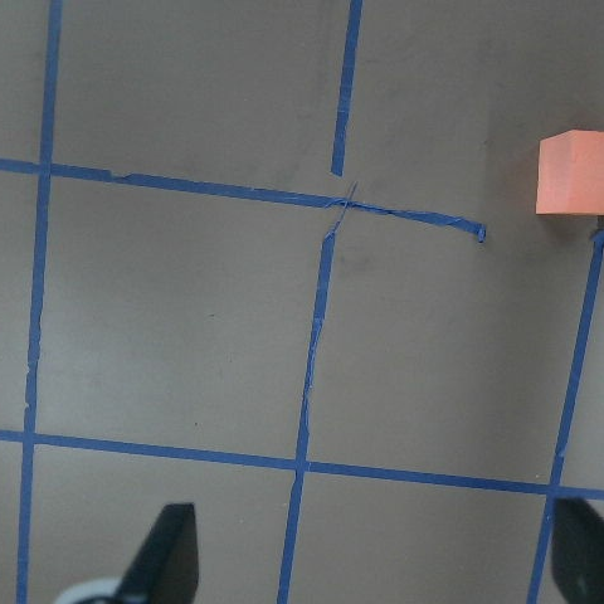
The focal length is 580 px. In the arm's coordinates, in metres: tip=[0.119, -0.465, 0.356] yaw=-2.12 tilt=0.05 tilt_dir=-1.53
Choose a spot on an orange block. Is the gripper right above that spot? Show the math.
Orange block: pixel (592, 173)
Where the gripper would land: (328, 339)
Offset right in the picture ~ 0.201 m
Offset up in the picture ~ 0.131 m
Picture right, in the arm's axes = (cos(yaw), sin(yaw)) = (cos(-2.12), sin(-2.12)) = (-0.522, -0.853)
Picture up, in the arm's axes = (-sin(yaw), cos(yaw)) = (0.853, -0.522)
Move = offset right * picture right + offset up * picture up = 0.201 * (-0.522, -0.853) + 0.131 * (0.853, -0.522) = (0.007, -0.240) m
Target = tip + move = (0.119, -0.465) + (0.007, -0.240) = (0.126, -0.705) m
Length of the move = sqrt(0.007**2 + (-0.240)**2) = 0.240 m
Lined up (within 0.02 m)? 0.240 >= 0.02, so no
